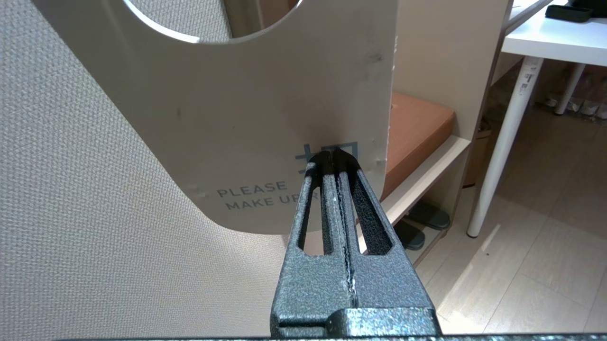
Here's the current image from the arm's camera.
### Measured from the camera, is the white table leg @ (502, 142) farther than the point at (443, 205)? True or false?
false

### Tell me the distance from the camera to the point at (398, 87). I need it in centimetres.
approximately 96.0 cm

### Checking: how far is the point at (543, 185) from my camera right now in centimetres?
approximately 121.0 cm

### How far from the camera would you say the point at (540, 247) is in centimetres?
approximately 103.4 cm

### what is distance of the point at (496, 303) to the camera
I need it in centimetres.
approximately 92.7 cm

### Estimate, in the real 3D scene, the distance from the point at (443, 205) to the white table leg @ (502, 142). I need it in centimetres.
approximately 30.1 cm

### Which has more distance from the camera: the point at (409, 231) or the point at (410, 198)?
the point at (409, 231)

